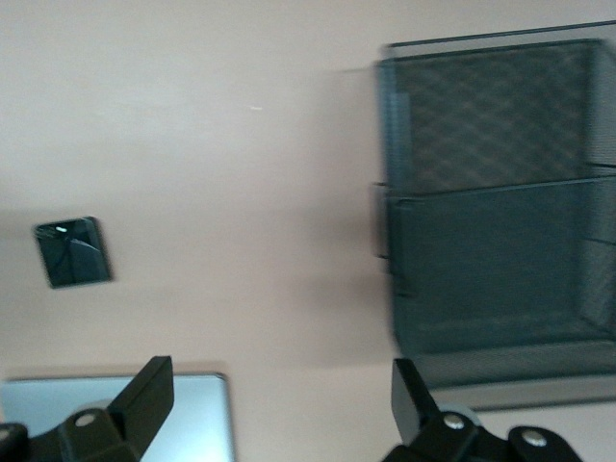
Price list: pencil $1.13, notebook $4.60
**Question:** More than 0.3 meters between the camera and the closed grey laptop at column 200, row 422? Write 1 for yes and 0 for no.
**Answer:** 1

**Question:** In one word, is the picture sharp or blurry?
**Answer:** Blurry

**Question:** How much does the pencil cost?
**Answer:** The pencil costs $1.13.

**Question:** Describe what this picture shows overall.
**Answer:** A dark mesh organizer with compartments is on the right, and a small, dark, glossy, squarish object is on the left. A flat, pale blue-grey item with rounded corners is partly visible at the bottom left. Two black gripper fingers reach in from the bottom edge.

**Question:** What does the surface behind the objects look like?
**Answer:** It is a plain, smooth, pale beige surface.

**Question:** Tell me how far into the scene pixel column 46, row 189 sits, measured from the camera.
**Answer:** 0.450 meters.

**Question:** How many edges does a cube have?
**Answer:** Twelve edges

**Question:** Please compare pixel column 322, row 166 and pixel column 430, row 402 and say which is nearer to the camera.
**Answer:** Pixel column 430, row 402.

